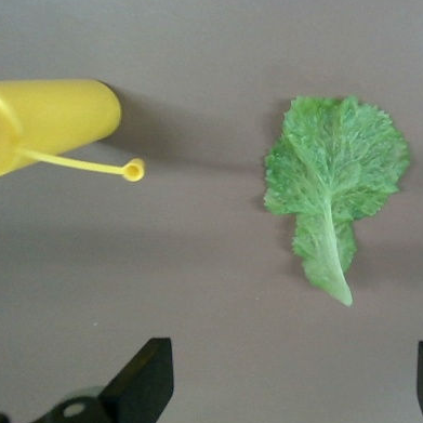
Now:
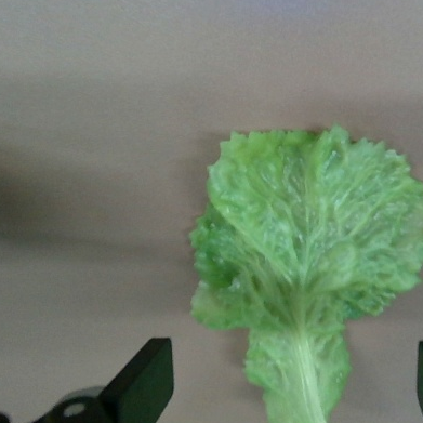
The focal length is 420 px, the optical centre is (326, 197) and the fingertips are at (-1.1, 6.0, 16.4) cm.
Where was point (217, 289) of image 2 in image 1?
[278, 193]
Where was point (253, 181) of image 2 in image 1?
[306, 124]
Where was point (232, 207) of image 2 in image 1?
[295, 135]
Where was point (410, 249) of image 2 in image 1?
[392, 167]
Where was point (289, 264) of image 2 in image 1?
[323, 173]
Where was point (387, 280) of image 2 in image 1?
[378, 186]
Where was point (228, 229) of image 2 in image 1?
[287, 156]
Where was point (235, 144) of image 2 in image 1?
[298, 102]
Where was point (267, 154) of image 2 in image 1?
[313, 110]
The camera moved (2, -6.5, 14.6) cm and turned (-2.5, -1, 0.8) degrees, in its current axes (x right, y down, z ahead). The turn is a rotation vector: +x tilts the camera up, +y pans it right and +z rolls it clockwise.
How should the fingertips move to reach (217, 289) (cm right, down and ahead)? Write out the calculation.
In image 1: (278, 193)
Lens distortion: small
Without the rotation = (278, 193) rotated by (2.5, 1, -0.8) degrees = (285, 175)
Shift in y = 175 - 289 = -114 px
Pixels from centre = 175 - 197 = -22 px
Depth = (focal length * move down - pixels from centre * move ahead) / shift = (420 * (-6.5) - (-22) * 14.6) / (-114) = (-2730 - (-321.2)) / (-114) = -2408.8 / (-114) = 21.1 cm
Right of the camera = (x - centre x) * depth / focal length = (217 - 326) * 21.1 / 420 = -5.5 cm
Down from the camera = (y - centre y) * depth / focal length = (289 - 197) * 21.1 / 420 = 4.6 cm
Offset = (right, down, depth) - fingertips = (-5.5, 4.6, 21.1) - (-1.1, 6.0, 16.4) = (-4.4, -1.4, 4.7) cm
Would the fingertips close on that exact spot? no
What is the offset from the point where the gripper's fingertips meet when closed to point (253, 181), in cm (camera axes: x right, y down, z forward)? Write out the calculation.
In image 1: (306, 124)
Lens distortion: small
Without the rotation = (306, 124) rotated by (2.5, 1, -0.8) degrees = (312, 105)
Shift in y = 105 - 181 = -76 px
Pixels from centre = 105 - 197 = -92 px
Depth = (focal length * move down - pixels from centre * move ahead) / shift = (420 * (-6.5) - (-92) * 14.6) / (-76) = (-2730 - (-1343.2)) / (-76) = -1386.8 / (-76) = 18.2 cm
Right of the camera = (x - centre x) * depth / focal length = (253 - 326) * 18.2 / 420 = -3.2 cm
Down from the camera = (y - centre y) * depth / focal length = (181 - 197) * 18.2 / 420 = -0.7 cm
Offset = (right, down, depth) - fingertips = (-3.2, -0.7, 18.2) - (-1.1, 6.0, 16.4) = (-2.1, -6.7, 1.8) cm
Would the fingertips close on that exact spot? no
